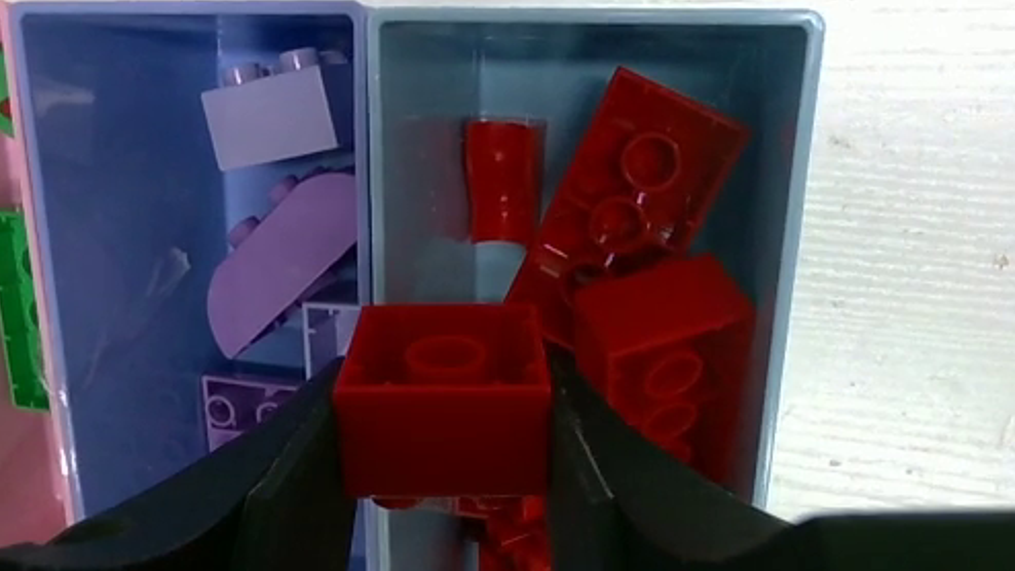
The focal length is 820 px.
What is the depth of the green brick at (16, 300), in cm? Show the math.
Real size: about 6.3 cm
Opposite edges: (2, 210), (33, 409)
Apparent size = sqrt((33 - 2)^2 + (409 - 210)^2) = 201 px
Depth = focal length * real size / apparent size = 820 * 6.3 / 201 = 25.7 cm
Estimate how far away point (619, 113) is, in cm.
17.6
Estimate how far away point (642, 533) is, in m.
0.068
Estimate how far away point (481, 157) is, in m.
0.193
